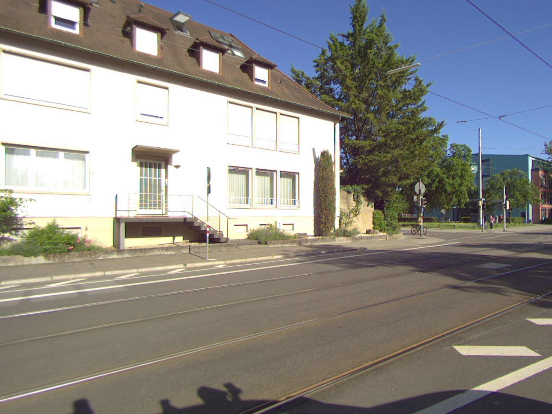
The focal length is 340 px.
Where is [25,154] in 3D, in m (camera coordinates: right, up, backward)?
(-9.15, 1.85, -13.13)

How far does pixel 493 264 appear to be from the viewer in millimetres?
9505

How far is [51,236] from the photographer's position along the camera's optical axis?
11.5 metres

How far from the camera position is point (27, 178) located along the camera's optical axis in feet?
42.2

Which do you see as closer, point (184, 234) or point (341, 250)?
point (341, 250)

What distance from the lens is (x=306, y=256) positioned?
41.3 ft

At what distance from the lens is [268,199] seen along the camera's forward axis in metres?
19.0

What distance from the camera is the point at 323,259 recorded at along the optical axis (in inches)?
441

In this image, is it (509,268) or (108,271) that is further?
(108,271)

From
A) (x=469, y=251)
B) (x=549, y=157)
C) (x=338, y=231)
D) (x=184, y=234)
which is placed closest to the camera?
(x=469, y=251)

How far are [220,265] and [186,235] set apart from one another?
18.4 ft

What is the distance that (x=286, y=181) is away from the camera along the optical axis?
19.9 m

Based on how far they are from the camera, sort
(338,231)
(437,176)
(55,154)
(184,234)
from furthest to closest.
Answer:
1. (437,176)
2. (338,231)
3. (184,234)
4. (55,154)

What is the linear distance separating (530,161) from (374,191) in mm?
62893

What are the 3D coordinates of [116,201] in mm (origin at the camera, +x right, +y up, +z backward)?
(-6458, 193, -14298)

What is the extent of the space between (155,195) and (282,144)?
24.3ft

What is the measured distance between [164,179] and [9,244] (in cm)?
596

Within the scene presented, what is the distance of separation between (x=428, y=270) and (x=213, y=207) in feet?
35.3

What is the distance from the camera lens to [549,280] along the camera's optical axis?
7.11 m

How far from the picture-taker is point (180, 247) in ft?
45.3

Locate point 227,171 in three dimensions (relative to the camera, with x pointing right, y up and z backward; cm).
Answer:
(-249, 175, -1785)

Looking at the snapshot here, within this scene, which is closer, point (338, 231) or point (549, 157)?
point (338, 231)

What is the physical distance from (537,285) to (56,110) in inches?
624
